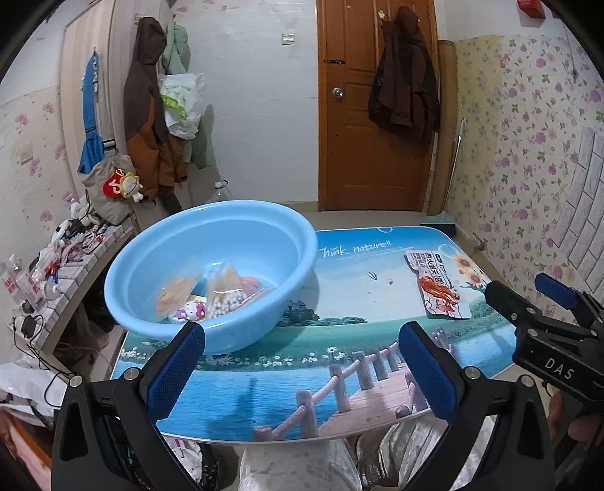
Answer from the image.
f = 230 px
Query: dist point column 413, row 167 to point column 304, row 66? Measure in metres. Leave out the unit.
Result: 1.093
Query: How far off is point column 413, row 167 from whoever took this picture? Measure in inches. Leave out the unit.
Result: 61.7
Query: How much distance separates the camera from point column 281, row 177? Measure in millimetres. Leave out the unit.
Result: 1617
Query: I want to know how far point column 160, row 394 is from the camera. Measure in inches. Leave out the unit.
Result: 2.4
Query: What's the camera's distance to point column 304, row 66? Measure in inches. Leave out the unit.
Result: 44.8
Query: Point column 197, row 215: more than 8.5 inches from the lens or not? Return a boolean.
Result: true
